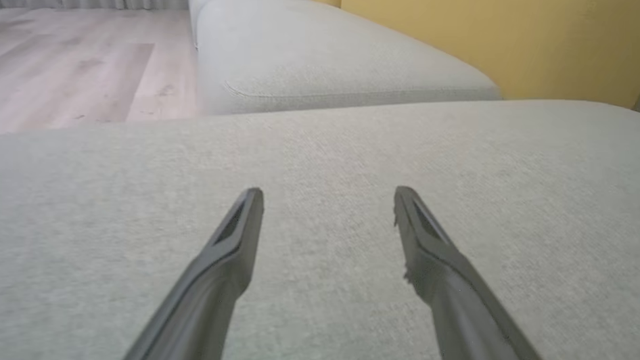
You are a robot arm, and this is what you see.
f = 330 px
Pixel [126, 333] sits 0.13 metres from the camera.
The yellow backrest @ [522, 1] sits 0.62 metres from the camera.
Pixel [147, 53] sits 1.78 metres from the camera.
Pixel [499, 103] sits 0.42 metres from the camera.
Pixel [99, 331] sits 0.13 metres from the camera.
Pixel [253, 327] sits 0.13 metres from the camera.
